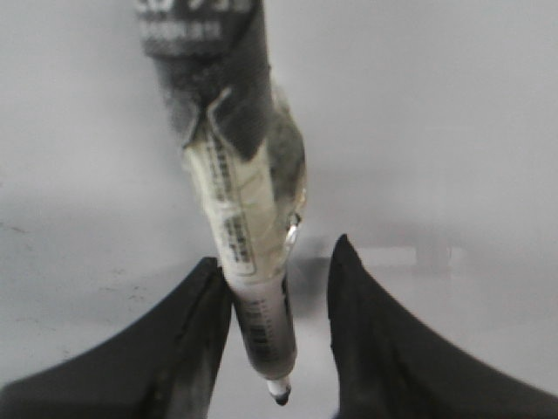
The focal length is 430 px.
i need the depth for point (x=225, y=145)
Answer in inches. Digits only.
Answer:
3.1
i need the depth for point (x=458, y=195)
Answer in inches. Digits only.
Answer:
4.9
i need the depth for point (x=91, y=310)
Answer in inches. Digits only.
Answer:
5.3
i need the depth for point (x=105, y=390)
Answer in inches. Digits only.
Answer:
2.4
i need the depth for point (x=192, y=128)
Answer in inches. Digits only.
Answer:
3.0
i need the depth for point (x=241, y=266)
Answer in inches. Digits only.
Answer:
3.8
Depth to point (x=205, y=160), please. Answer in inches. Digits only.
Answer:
3.2
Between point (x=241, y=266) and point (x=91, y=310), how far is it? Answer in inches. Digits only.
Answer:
2.6
